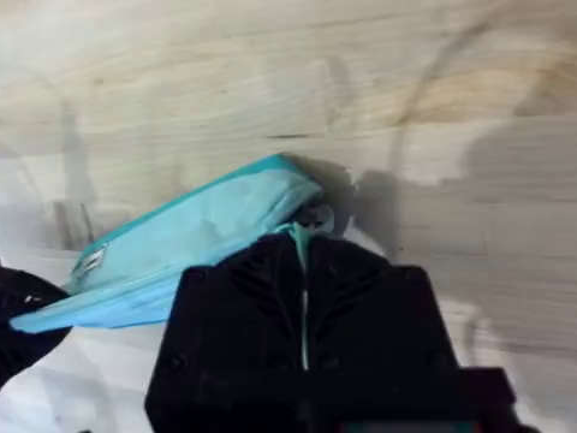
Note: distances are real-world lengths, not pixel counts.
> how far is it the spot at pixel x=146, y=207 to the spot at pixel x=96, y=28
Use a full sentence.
Going straight from the spot at pixel x=146, y=207 to the spot at pixel x=96, y=28 covers 146 mm.
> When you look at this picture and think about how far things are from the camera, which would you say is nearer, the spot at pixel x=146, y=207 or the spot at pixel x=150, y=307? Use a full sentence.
Of the spot at pixel x=146, y=207 and the spot at pixel x=150, y=307, the camera is closer to the spot at pixel x=150, y=307.
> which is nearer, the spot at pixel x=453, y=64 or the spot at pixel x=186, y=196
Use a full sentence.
Of the spot at pixel x=453, y=64 and the spot at pixel x=186, y=196, the camera is closer to the spot at pixel x=453, y=64.
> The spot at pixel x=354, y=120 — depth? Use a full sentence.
The estimated depth of the spot at pixel x=354, y=120 from the camera is 270 mm.
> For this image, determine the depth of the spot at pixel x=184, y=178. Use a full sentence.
The camera sees the spot at pixel x=184, y=178 at a depth of 340 mm.
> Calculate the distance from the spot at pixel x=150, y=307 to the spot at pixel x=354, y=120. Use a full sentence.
The 3D distance between the spot at pixel x=150, y=307 and the spot at pixel x=354, y=120 comes to 166 mm.
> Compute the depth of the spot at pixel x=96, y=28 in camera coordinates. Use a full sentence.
The estimated depth of the spot at pixel x=96, y=28 from the camera is 348 mm.
